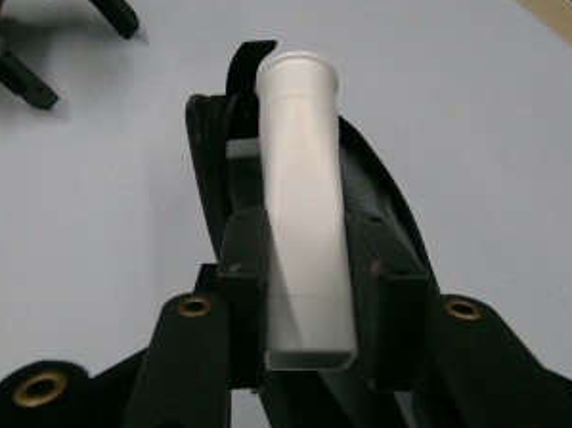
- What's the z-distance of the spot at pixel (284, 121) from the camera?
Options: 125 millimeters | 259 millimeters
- 125 millimeters
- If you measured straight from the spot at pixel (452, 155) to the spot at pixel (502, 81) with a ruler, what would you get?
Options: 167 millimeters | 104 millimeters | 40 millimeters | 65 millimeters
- 104 millimeters
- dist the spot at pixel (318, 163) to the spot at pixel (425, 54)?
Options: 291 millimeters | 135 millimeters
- 291 millimeters
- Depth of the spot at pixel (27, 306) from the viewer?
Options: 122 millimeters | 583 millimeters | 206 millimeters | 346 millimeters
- 206 millimeters
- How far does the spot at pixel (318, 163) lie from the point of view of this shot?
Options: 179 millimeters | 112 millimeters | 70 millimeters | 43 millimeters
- 112 millimeters
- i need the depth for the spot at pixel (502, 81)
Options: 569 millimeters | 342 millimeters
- 342 millimeters
